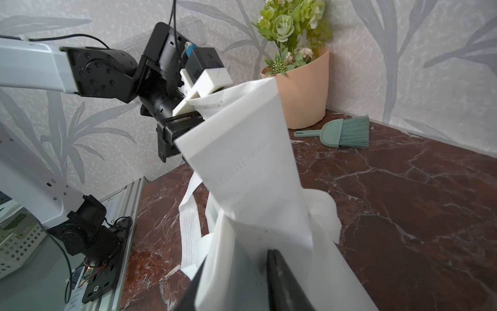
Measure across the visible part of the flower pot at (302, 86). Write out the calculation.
Real size: about 17.4 cm
Edges: (302, 66), (315, 123)
Size in pixels = sqrt((315 - 302)^2 + (123 - 66)^2) = 58 px
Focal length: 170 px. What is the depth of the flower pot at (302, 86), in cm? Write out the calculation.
Distance from the camera = focal length * real size / size in pixels = 170 * 17.4 / 58 = 51.0 cm
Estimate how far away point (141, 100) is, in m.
0.28
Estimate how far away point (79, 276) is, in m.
0.41
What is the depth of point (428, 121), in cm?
39.6
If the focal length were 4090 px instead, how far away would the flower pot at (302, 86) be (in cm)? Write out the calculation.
Distance from the camera = focal length * real size / size in pixels = 4090 * 17.4 / 58 = 1227.0 cm
